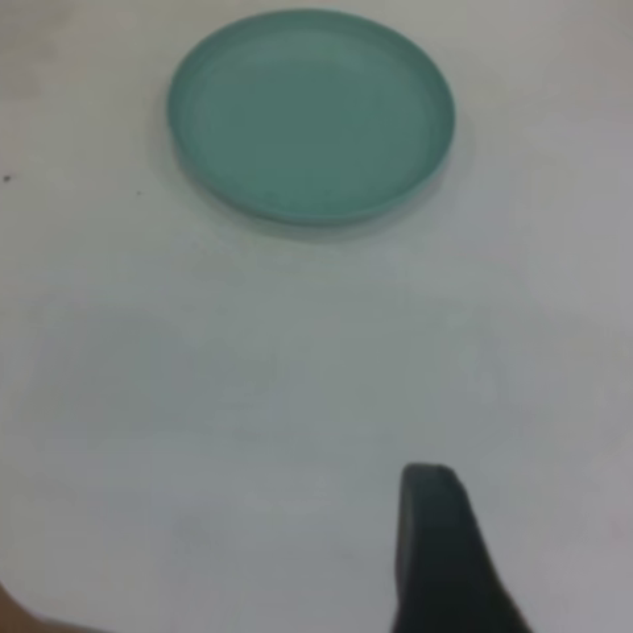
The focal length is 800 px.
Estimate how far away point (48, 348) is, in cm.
49.3
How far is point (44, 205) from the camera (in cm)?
54.9
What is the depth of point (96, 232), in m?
0.537
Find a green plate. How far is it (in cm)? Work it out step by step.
Pixel: (313, 118)
Edge pixels: (169, 116), (454, 116)
Apparent size = 454 - 169 = 285 px
Physical size: about 20.2 cm
Distance from the camera = focal length * physical size / apparent size = 800 * 20.2 / 285 = 56.7 cm
